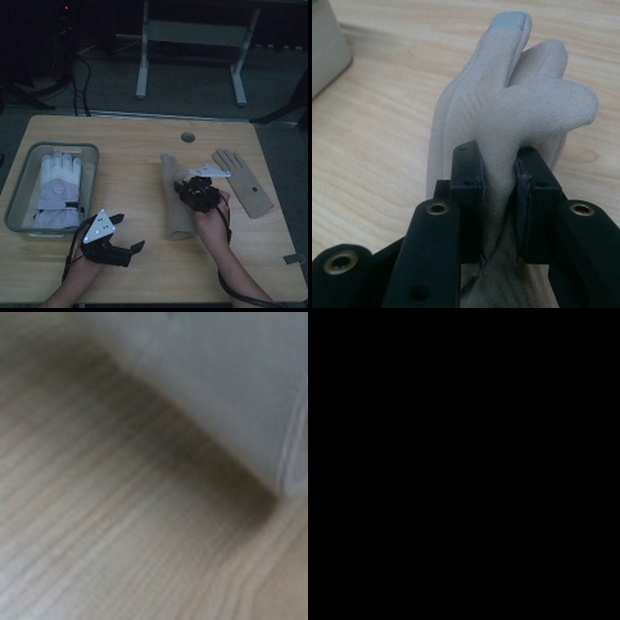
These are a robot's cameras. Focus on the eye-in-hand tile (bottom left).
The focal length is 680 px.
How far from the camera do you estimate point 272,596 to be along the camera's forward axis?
193 mm

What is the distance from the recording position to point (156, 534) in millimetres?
203

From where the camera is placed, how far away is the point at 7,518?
19.6 centimetres

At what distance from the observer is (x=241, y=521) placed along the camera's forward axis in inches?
8.42

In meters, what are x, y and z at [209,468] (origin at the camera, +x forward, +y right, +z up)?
(0.232, 0.018, -0.001)

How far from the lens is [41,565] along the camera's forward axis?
185mm

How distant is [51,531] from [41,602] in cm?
2.7

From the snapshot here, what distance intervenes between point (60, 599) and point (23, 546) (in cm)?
2.1

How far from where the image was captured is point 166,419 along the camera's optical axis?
0.821ft

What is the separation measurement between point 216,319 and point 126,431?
0.205 feet

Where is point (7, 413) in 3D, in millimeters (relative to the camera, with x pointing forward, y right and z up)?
(235, -52, 19)

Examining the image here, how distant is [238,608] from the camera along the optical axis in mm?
187

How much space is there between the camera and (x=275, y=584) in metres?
0.196

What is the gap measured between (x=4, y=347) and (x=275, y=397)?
126 millimetres

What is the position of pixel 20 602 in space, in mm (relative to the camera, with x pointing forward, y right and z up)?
(174, -35, -36)

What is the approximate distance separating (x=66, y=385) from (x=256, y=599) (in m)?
0.112

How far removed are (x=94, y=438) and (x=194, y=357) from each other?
5.7 cm

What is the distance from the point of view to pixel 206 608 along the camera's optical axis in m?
0.185
